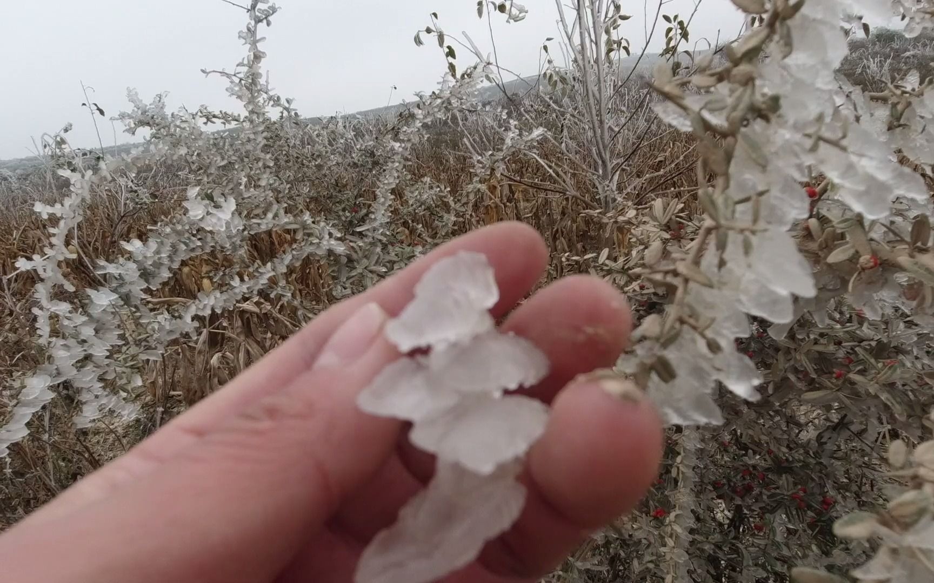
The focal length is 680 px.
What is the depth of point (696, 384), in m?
0.120
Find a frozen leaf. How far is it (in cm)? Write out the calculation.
Location: (453, 376)
Opposite edges: (360, 402), (542, 353)
Size in pixels = √((542 − 360)² + (402 − 353)²) = 188 px
True size ≈ 3.2 cm
Depth = focal length × true size ÷ size in pixels = 680 × 3.2 ÷ 188 = 11.6 cm
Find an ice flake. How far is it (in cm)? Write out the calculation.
Location: (447, 304)
Opposite edges: (396, 345), (491, 269)
Size in pixels = √((491 − 396)² + (345 − 269)²) = 122 px
True size ≈ 2.1 cm
Depth = focal length × true size ÷ size in pixels = 680 × 2.1 ÷ 122 = 11.7 cm
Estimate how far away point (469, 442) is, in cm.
10.7
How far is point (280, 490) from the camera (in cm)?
13.0
